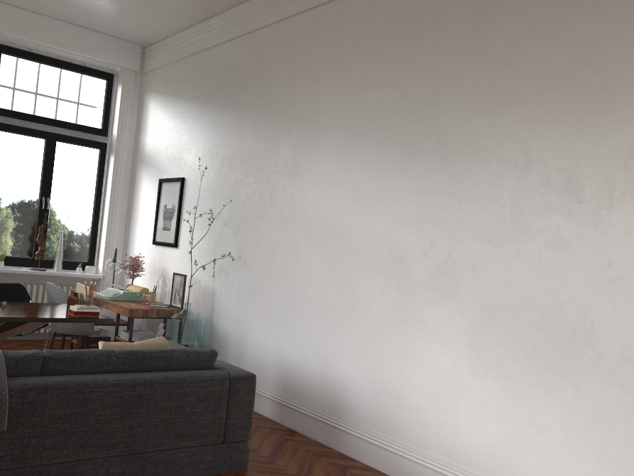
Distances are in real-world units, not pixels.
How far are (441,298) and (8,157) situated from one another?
6.09 meters

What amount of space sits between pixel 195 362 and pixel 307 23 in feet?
10.7

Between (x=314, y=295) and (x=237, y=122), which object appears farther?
(x=237, y=122)

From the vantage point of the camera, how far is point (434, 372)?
13.7ft

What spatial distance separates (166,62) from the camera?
26.1 ft

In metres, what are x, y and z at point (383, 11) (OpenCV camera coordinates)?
(0.52, -1.76, 4.92)

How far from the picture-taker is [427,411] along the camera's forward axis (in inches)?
165

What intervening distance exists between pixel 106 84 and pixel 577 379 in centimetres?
727

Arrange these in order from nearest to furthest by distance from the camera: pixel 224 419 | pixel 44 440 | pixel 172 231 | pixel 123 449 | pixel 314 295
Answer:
pixel 44 440 < pixel 123 449 < pixel 224 419 < pixel 314 295 < pixel 172 231

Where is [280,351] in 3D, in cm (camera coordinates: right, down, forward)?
(-33, 100, 554)

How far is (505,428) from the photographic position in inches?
146

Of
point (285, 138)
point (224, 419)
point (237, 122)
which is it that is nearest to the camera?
point (224, 419)

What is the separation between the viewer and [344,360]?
16.0 feet

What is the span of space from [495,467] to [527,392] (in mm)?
515

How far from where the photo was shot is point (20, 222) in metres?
7.97

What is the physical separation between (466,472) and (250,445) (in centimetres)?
165

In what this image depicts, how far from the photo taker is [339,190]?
16.8 feet

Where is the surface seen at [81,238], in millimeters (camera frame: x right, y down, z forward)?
(-3160, 6, 8444)

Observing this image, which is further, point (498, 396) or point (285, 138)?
point (285, 138)

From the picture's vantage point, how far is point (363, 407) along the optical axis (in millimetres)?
4656

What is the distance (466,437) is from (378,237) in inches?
61.3

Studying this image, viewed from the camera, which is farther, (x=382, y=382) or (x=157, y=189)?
(x=157, y=189)

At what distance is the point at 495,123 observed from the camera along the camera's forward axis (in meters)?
4.00
